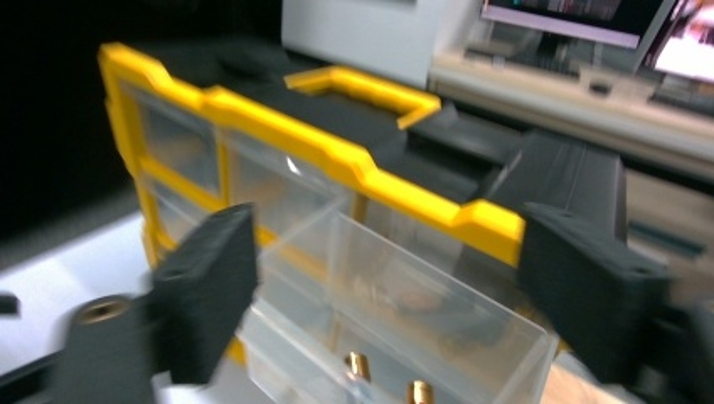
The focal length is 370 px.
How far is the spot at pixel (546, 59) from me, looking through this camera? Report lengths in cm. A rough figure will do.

146 centimeters

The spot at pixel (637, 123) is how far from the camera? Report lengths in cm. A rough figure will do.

108 centimeters

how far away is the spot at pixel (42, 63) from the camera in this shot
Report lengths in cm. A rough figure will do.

79 centimeters

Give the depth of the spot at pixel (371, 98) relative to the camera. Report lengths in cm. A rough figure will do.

32 centimeters

